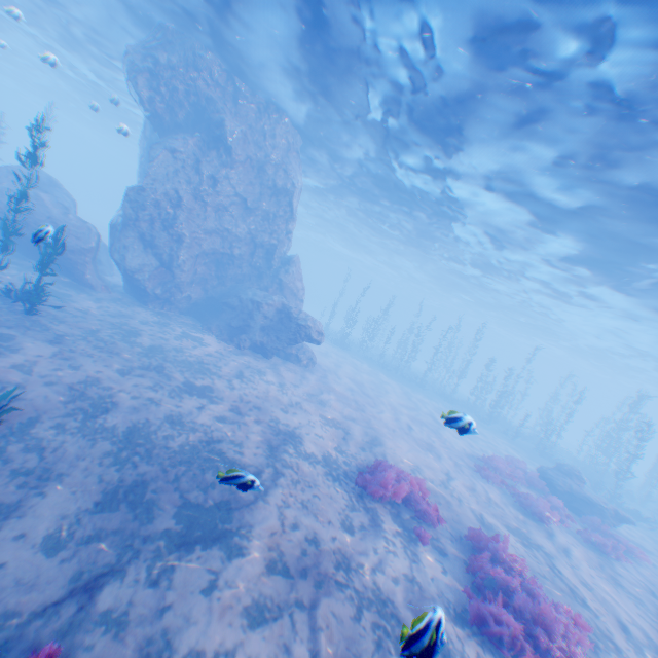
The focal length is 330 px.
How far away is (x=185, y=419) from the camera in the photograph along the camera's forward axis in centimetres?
872

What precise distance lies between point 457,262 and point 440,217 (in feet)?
34.9

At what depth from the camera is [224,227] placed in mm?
18109

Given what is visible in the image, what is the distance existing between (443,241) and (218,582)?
91.4 ft

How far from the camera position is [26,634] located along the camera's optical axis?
3.97 metres

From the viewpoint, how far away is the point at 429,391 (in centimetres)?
3356

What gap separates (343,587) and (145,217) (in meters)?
16.5

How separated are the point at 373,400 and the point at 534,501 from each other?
879cm

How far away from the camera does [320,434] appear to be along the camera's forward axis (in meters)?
11.5

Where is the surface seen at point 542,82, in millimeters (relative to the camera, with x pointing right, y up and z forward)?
(6196, 7151, 9555)

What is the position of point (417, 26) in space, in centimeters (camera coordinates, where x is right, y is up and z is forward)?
(261, 887, 964)

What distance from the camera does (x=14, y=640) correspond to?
3.90m

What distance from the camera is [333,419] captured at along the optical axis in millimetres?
13445

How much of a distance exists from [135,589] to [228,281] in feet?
54.8

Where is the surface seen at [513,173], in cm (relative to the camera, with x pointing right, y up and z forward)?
(804, 679, 1434)

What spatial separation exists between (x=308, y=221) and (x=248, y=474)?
46.1 metres

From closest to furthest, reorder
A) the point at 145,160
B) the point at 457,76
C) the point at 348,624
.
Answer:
1. the point at 348,624
2. the point at 457,76
3. the point at 145,160

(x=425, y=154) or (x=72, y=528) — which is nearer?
(x=72, y=528)

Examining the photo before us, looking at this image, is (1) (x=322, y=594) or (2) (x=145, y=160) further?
(2) (x=145, y=160)

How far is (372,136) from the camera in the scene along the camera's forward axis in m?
16.8

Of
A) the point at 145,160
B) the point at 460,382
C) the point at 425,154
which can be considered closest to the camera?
the point at 425,154

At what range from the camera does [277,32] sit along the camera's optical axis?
12.6 meters

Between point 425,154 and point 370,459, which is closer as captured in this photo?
point 370,459
